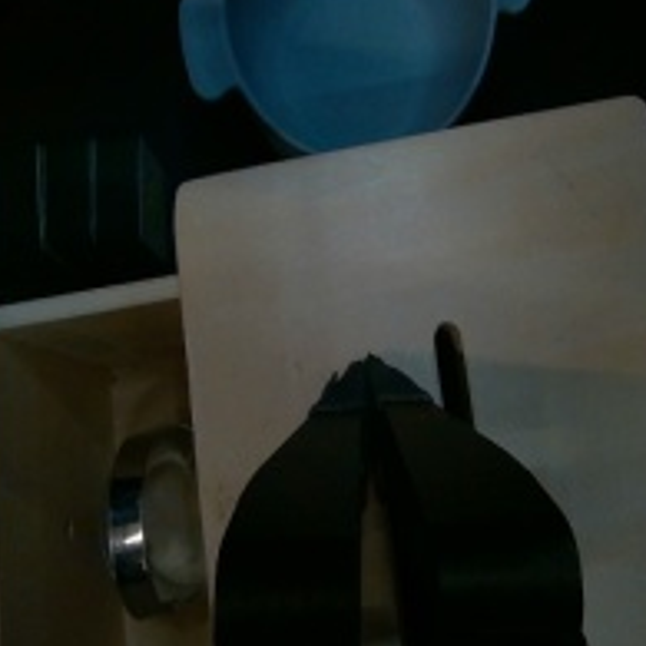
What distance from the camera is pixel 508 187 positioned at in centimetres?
12.5

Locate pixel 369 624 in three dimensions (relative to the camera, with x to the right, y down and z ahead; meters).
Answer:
(0.010, 0.051, 0.114)

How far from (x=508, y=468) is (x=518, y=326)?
0.042m

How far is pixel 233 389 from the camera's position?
0.121 metres

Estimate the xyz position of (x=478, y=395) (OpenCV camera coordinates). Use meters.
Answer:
(0.036, 0.013, 0.120)

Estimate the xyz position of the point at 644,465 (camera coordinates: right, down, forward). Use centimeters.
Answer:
(7.5, 2.5, 11.7)

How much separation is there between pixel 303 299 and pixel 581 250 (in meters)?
0.067

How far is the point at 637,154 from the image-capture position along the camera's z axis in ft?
0.410

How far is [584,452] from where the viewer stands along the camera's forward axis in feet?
0.387

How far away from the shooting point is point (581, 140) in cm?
12.6

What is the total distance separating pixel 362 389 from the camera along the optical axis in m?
0.122

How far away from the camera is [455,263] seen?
123 mm

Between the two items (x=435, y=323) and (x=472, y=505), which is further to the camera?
(x=435, y=323)

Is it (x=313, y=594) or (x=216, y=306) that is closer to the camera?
(x=313, y=594)

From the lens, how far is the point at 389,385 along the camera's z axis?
0.405 feet

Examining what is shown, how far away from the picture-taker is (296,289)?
0.406 feet

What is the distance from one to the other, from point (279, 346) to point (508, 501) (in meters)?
0.061

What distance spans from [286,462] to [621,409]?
8.0 cm

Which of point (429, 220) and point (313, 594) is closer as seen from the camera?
point (313, 594)

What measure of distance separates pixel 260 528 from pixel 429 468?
0.102 ft

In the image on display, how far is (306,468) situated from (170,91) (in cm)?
20.6
